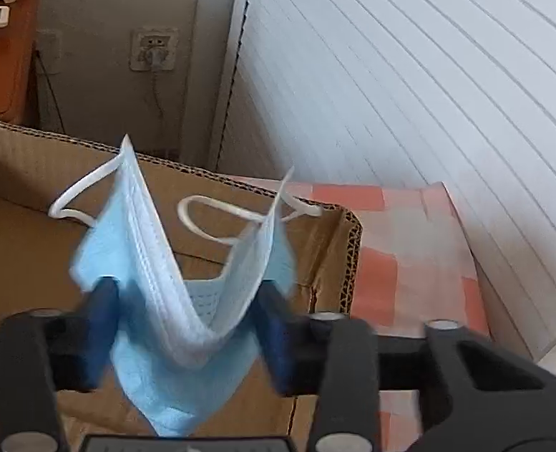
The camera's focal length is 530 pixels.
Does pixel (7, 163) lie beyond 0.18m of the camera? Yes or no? Yes
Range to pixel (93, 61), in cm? Around 89.7cm
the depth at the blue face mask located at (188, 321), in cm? Around 12.3cm
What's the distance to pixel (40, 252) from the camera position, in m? Around 0.283m
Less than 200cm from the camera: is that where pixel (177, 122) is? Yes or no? Yes
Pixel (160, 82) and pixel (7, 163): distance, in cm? Around 73.6cm
